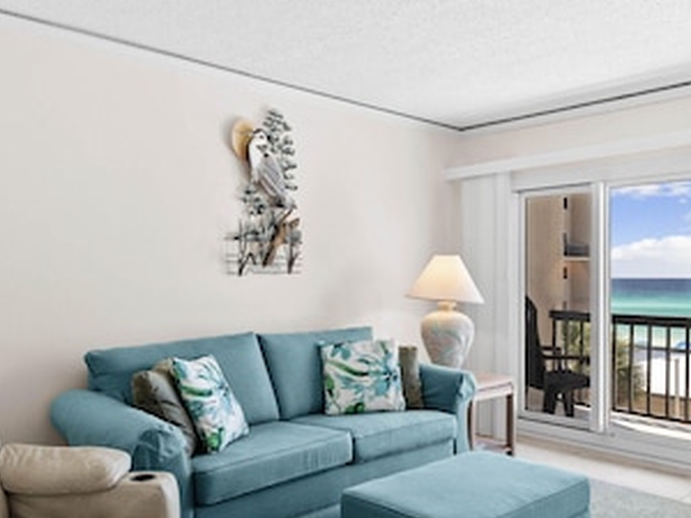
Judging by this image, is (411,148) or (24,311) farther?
(411,148)

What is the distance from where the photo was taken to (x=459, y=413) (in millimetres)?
3714

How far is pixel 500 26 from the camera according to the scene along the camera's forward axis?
315cm

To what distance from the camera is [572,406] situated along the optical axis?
4789mm

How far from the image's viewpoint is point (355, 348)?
12.1 feet

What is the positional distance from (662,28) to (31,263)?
3135mm

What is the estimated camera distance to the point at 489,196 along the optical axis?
494 centimetres

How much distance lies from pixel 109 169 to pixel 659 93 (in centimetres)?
324

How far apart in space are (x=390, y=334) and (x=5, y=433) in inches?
102

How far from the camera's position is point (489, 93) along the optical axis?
13.9ft

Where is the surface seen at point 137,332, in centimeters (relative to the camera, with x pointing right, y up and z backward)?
(-108, -39, -337)

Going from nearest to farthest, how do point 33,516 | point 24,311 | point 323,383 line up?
point 33,516 < point 24,311 < point 323,383

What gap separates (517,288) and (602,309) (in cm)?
64

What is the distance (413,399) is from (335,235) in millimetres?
1216

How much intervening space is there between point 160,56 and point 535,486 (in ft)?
8.97

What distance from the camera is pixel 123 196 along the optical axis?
3.34 m

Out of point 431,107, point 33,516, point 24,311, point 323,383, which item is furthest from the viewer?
point 431,107

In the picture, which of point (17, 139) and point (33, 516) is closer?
point (33, 516)

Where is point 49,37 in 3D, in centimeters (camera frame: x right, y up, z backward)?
(-138, 102, -309)

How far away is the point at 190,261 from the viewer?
3610 mm

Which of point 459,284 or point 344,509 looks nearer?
point 344,509

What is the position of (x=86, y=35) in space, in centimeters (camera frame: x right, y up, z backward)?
(-125, 107, -319)

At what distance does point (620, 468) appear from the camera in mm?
4118
